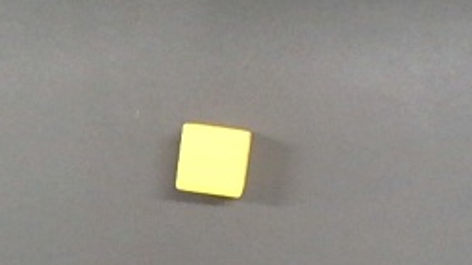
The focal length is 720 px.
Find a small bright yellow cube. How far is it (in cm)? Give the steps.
Pixel: (215, 152)
Edge pixels: (180, 155), (246, 165)
Size in the image = √((246 − 180)² + (165 − 155)²) = 67 px
Physical size ≈ 5.0 cm
Distance = focal length × physical size / size in the image = 720 × 5.0 / 67 = 53.7 cm
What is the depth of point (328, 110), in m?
0.578
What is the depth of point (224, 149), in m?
0.539
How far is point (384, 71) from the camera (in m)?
0.572
